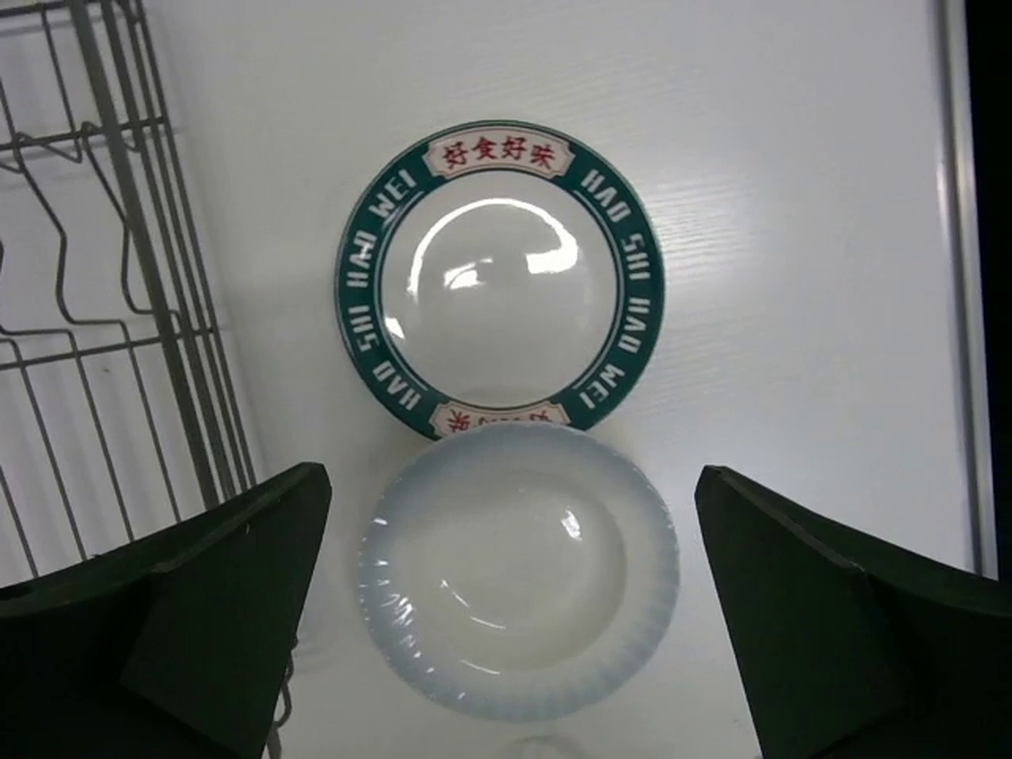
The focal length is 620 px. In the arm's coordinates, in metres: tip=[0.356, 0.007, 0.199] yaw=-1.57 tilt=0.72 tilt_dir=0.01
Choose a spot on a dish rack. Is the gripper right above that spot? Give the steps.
Dish rack: pixel (124, 438)
Going straight down, the gripper lands at: (510, 373)
Error right in the picture ~ -0.225 m
Error up in the picture ~ -0.037 m
Picture right, in the arm's axes = (cos(yaw), sin(yaw)) = (cos(-1.57), sin(-1.57)) = (0.001, -1.000)
Picture up, in the arm's axes = (-sin(yaw), cos(yaw)) = (1.000, 0.001)
Move = error right * picture right + error up * picture up = -0.225 * (0.001, -1.000) + (-0.037) * (1.000, 0.001) = (-0.037, 0.225) m
New position = tip + move = (0.356, 0.007) + (-0.037, 0.225) = (0.319, 0.232) m
Length of the move = sqrt((-0.037)**2 + 0.225**2) = 0.228 m
Lined up (within 0.02 m)? 0.228 >= 0.02, so no
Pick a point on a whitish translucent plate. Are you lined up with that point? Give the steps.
Whitish translucent plate: pixel (517, 560)
Going straight down, the gripper lands at: (510, 373)
Error right in the picture ~ 0.004 m
Error up in the picture ~ -0.116 m
Picture right, in the arm's axes = (cos(yaw), sin(yaw)) = (cos(-1.57), sin(-1.57)) = (0.001, -1.000)
Picture up, in the arm's axes = (-sin(yaw), cos(yaw)) = (1.000, 0.001)
Move = error right * picture right + error up * picture up = 0.004 * (0.001, -1.000) + (-0.116) * (1.000, 0.001) = (-0.116, -0.004) m
New position = tip + move = (0.356, 0.007) + (-0.116, -0.004) = (0.240, 0.003) m
Length of the move = sqrt((-0.116)**2 + (-0.004)**2) = 0.116 m
Lined up (within 0.02 m)? 0.116 >= 0.02, so no
